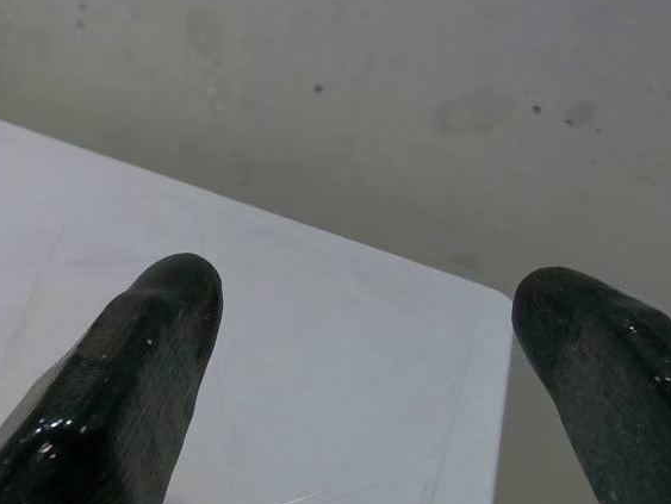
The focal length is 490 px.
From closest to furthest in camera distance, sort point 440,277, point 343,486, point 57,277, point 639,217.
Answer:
point 343,486
point 57,277
point 440,277
point 639,217

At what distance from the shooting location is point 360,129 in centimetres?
52.7

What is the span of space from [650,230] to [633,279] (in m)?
0.054

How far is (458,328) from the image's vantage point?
0.364 meters

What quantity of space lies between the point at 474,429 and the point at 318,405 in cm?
9.3

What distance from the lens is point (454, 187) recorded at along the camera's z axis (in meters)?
0.518

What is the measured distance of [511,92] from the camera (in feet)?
1.524

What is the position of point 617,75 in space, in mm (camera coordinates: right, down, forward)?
(255, -159, 430)

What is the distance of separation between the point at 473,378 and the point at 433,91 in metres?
0.299

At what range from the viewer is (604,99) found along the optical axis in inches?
17.32

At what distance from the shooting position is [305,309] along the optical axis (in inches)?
13.65

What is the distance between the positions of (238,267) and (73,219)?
147mm

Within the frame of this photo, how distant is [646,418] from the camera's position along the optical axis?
2.57 inches

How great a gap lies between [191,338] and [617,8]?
19.00 inches

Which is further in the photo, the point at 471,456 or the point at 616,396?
the point at 471,456

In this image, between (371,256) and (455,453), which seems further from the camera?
(371,256)

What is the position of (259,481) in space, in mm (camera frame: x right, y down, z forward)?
(-35, 105, 222)

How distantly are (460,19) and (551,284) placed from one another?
43.9 cm

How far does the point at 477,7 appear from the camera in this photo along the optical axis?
1.471 ft

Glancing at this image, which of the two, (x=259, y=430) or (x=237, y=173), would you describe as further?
(x=237, y=173)

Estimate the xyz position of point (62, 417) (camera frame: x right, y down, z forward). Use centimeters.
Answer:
(-3.2, 1.9, 5.7)

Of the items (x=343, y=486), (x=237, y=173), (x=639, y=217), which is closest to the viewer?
(x=343, y=486)

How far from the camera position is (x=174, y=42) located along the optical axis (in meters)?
0.559
